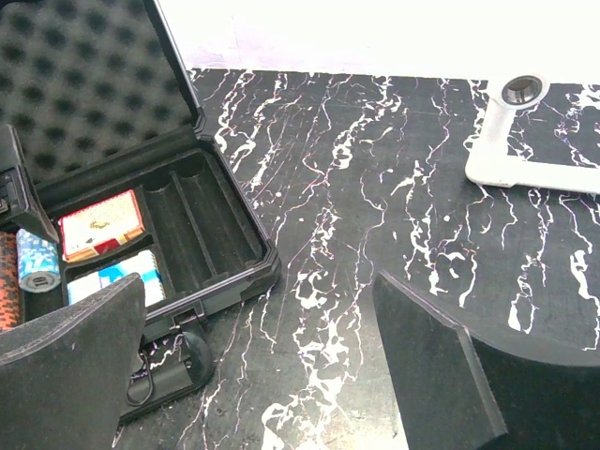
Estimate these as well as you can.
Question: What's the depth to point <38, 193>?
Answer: 44.6 cm.

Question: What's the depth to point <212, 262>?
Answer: 41.8 cm.

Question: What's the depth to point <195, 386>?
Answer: 34.8 cm.

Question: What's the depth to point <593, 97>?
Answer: 54.5 cm.

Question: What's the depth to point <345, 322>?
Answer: 38.6 cm.

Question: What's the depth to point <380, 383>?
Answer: 34.9 cm.

